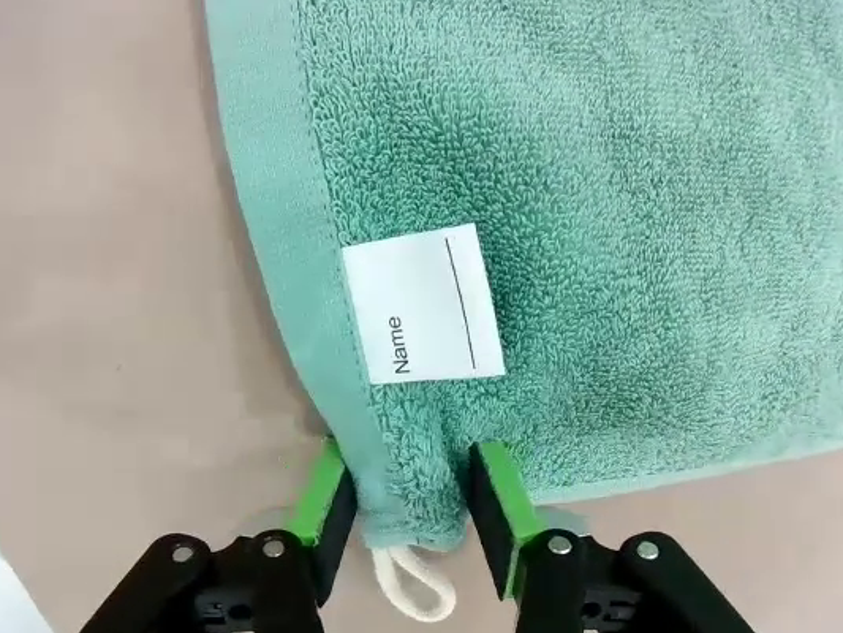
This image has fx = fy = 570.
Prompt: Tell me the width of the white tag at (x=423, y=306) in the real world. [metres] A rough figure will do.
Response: Somewhere near 0.03 metres.

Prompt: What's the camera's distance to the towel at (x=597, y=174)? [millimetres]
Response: I'd say 120 millimetres.

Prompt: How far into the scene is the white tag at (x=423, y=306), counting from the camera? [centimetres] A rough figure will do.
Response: I'd estimate 13 centimetres.

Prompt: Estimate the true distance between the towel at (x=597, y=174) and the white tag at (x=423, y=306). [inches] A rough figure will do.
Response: Just about 2 inches.

